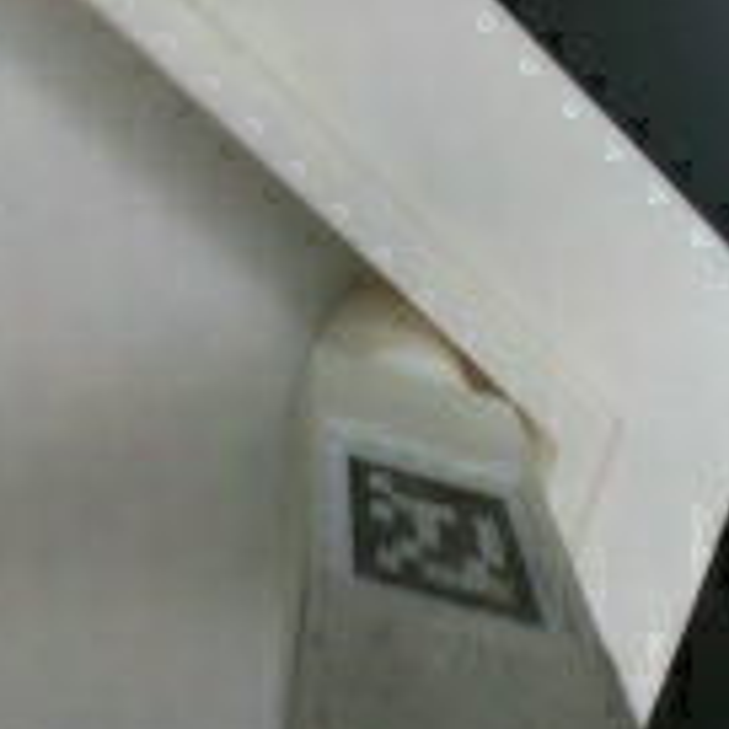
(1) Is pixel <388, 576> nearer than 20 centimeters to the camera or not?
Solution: yep
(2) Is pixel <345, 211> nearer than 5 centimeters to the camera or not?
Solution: nope
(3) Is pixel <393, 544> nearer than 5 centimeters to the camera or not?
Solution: nope
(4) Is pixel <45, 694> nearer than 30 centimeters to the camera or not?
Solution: yep
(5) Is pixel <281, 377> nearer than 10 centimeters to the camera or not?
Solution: nope
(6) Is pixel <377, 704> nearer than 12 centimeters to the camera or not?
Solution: yep
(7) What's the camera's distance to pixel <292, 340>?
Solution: 15.0 centimeters
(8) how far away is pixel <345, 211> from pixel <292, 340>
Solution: 3.2 centimeters
